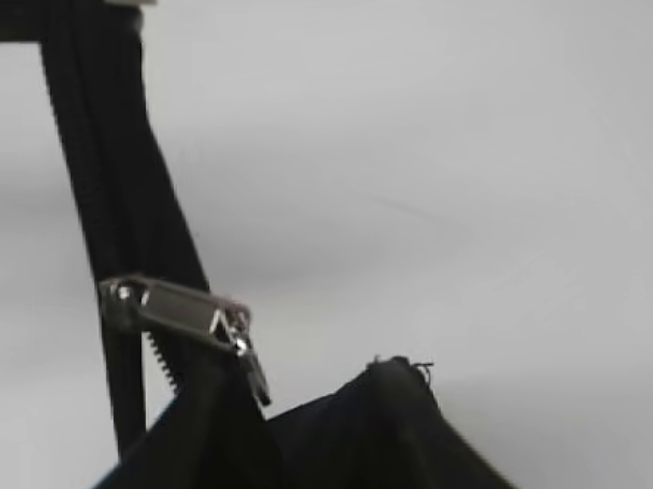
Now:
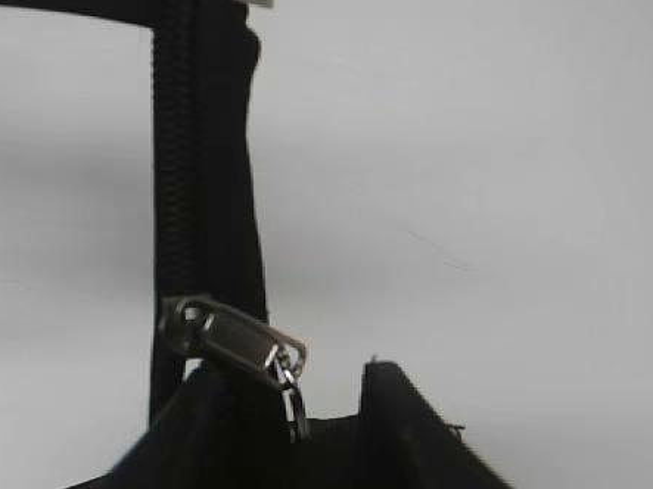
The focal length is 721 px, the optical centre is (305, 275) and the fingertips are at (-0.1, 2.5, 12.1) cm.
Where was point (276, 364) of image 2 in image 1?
[226, 329]
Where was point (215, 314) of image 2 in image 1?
[150, 290]
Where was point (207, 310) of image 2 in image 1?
[141, 287]
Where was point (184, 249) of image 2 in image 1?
[110, 235]
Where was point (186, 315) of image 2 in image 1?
[120, 294]
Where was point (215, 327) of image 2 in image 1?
[152, 301]
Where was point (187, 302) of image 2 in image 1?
[120, 282]
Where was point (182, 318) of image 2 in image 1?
[117, 298]
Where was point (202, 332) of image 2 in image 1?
[140, 307]
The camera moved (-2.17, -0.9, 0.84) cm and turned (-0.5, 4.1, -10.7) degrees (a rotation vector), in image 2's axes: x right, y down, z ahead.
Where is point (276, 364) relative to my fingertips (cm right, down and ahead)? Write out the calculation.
Match in image 1: (226, 329)
Lens distortion: small
Corrected for the turn = (226, 329) rotated by (0.5, -4.1, 10.7) degrees = (165, 303)
Parallax in x = 165 - 276 = -111 px
Pixels from centre = 165 - 305 = -140 px
Depth = (focal length * move right - pixels from centre * move ahead) / parallax = (721 * (-2.17) - (-140) * 0.84) / (-111) = (-1564.57 - (-117.6)) / (-111) = -1446.97 / (-111) = 13.0 cm
Right of the camera = (x - centre x) * depth / focal length = (276 - 305) * 13.0 / 721 = -0.5 cm
Down from the camera = (y - centre y) * depth / focal length = (364 - 275) * 13.0 / 721 = 1.6 cm
From the fingertips = (right, down, depth) - fingertips = (-0.5, 1.6, 13.0) - (-0.1, 2.5, 12.1) = (-0.4, -0.9, 0.9) cm
Would the fingertips close on that exact spot? maybe
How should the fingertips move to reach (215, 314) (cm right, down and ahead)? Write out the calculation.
Match in image 1: (150, 290)
Lens distortion: small
Corrected for the turn = (150, 290) rotated by (0.5, -4.1, 10.7) degrees = (96, 250)
Parallax in x = 96 - 215 = -119 px
Pixels from centre = 96 - 305 = -209 px
Depth = (focal length * move right - pixels from centre * move ahead) / parallax = (721 * (-2.17) - (-209) * 0.84) / (-119) = (-1564.57 - (-175.56)) / (-119) = -1389.01 / (-119) = 11.7 cm
Right of the camera = (x - centre x) * depth / focal length = (215 - 305) * 11.7 / 721 = -1.5 cm
Down from the camera = (y - centre y) * depth / focal length = (314 - 275) * 11.7 / 721 = 0.6 cm
From the fingertips = (right, down, depth) - fingertips = (-1.5, 0.6, 11.7) - (-0.1, 2.5, 12.1) = (-1.4, -1.9, -0.4) cm
Would the fingertips close on that exact spot? no
